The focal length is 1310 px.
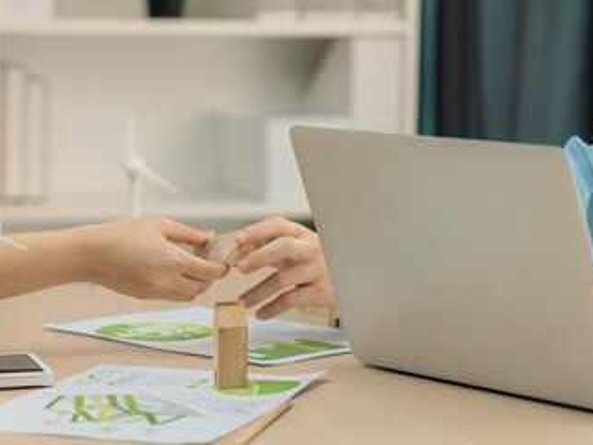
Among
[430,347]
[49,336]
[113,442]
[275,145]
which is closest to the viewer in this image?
[113,442]

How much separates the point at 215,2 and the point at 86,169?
44 cm

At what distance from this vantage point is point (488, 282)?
3.22 ft

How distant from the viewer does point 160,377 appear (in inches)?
41.8

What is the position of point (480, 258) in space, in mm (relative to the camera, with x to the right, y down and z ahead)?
(135, 27, 975)

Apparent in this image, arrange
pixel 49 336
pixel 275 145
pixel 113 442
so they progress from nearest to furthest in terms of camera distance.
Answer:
pixel 113 442 → pixel 49 336 → pixel 275 145

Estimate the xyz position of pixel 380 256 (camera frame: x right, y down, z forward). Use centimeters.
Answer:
(7, 3, 105)

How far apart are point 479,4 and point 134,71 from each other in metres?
0.74

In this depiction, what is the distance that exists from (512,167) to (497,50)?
1.97 meters

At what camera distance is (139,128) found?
2.75m

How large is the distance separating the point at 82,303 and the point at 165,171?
51.0 inches

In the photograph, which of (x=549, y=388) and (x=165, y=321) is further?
(x=165, y=321)

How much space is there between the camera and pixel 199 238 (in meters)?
1.27

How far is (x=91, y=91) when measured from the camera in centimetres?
272

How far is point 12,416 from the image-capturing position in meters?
0.93

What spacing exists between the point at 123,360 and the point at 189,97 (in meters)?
1.68

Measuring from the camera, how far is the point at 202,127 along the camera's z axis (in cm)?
280

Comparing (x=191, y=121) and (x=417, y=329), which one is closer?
(x=417, y=329)

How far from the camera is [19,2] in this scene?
245cm

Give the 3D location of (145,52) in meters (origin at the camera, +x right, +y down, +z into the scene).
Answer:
(-0.32, -0.36, 2.74)

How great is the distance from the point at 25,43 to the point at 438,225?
1818 mm

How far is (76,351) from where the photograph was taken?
3.90 feet
